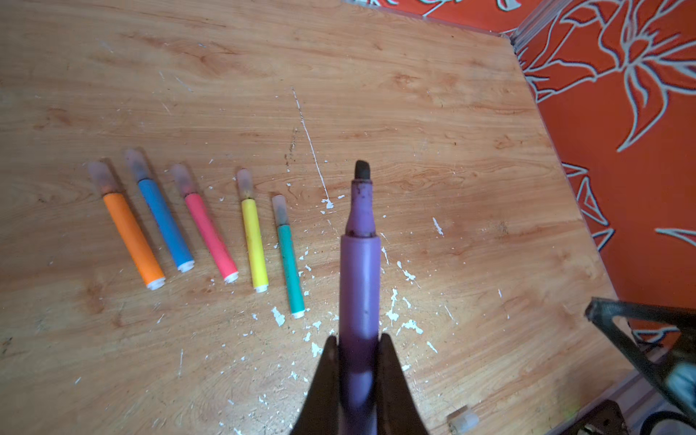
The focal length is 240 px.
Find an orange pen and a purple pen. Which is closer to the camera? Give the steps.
Orange pen: pixel (100, 173), depth ~ 24.8 cm
Purple pen: pixel (361, 254), depth ~ 8.5 cm
Compare the depths: 8.5 < 24.8
Closer: purple pen
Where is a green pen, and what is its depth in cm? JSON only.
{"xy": [279, 200], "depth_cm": 29.9}
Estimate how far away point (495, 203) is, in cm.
43.6
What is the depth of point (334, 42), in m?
0.415
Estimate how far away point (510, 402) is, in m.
0.336
